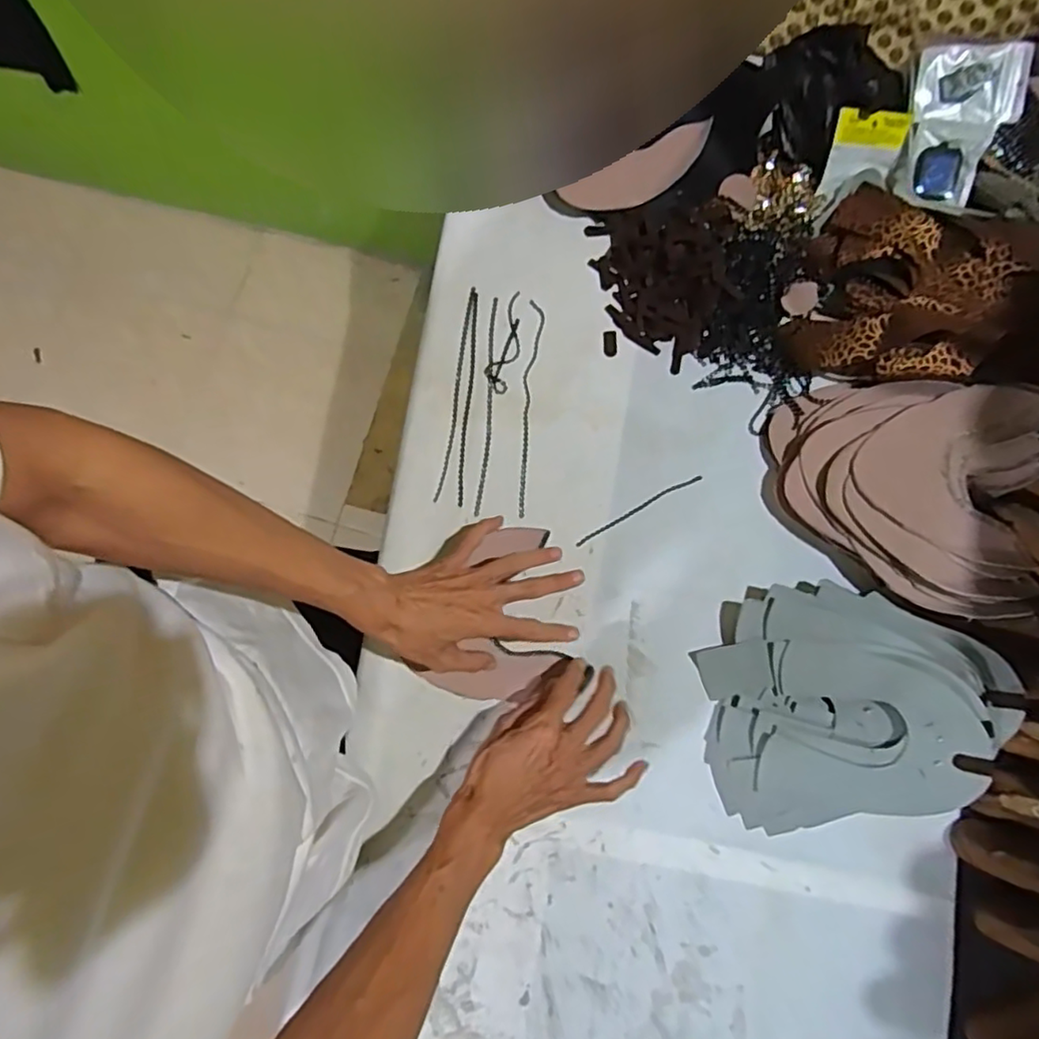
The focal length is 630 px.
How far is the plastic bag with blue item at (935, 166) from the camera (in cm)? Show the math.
Opposite edges: (955, 122), (921, 207)
Physical span ≈ 9.3 cm
Apparent span = sqrt((955 - 921)^2 + (207 - 122)^2) = 92 px
Depth = focal length * physical span / apparent span = 630 * 9.3 / 92 = 63.7 cm
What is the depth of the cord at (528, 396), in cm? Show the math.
Opposite edges: (537, 304), (518, 518)
Physical span ≈ 22.0 cm
Apparent span = sqrt((537 - 518)^2 + (518 - 304)^2) = 215 px
Depth = focal length * physical span / apparent span = 630 * 22.0 / 215 = 64.5 cm
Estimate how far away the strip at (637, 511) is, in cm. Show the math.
Opposite edges: (575, 544), (700, 475)
Physical span ≈ 14.2 cm
Apparent span = sqrt((700 - 575)^2 + (544 - 475)^2) = 143 px
Depth = focal length * physical span / apparent span = 630 * 14.2 / 143 = 62.6 cm
